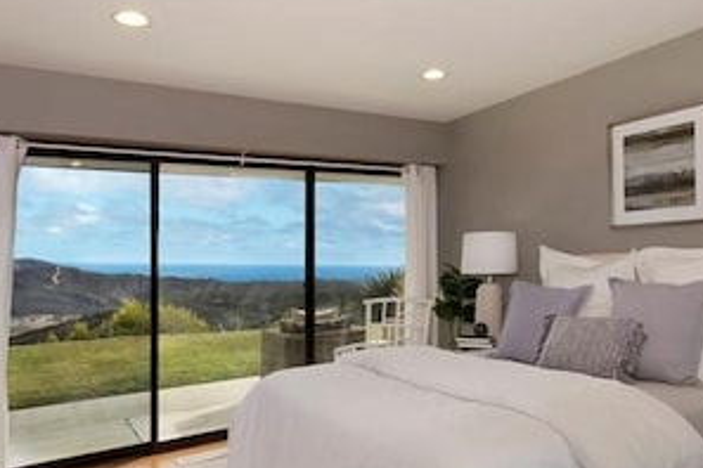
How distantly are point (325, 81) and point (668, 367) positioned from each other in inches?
107

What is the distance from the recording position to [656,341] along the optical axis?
8.18 feet

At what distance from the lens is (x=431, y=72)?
3.80 m

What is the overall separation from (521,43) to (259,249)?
94.4 inches

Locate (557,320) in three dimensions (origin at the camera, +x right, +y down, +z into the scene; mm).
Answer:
(1055, 441, 2826)

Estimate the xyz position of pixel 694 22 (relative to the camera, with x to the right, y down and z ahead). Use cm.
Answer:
(181, -110, 296)

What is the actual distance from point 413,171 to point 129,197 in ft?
7.24

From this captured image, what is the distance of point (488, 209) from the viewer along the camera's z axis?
4.64 metres

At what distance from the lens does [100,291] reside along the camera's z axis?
13.3 ft

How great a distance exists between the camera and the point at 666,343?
96.9 inches

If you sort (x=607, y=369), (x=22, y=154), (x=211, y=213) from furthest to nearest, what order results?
1. (x=211, y=213)
2. (x=22, y=154)
3. (x=607, y=369)

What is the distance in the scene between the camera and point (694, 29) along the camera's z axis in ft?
10.0

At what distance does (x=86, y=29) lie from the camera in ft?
10.5

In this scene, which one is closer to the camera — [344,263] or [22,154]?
[22,154]

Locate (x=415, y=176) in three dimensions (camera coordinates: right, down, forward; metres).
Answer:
(0.59, -0.48, 5.02)

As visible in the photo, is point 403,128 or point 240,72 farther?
point 403,128

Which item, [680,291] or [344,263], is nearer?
[680,291]

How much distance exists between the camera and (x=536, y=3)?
9.21 ft

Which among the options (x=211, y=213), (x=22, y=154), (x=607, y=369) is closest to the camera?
(x=607, y=369)

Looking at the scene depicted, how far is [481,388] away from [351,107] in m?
2.98

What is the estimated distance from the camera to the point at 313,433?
218 cm

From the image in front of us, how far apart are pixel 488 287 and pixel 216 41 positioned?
2458 millimetres

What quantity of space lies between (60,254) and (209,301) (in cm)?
98
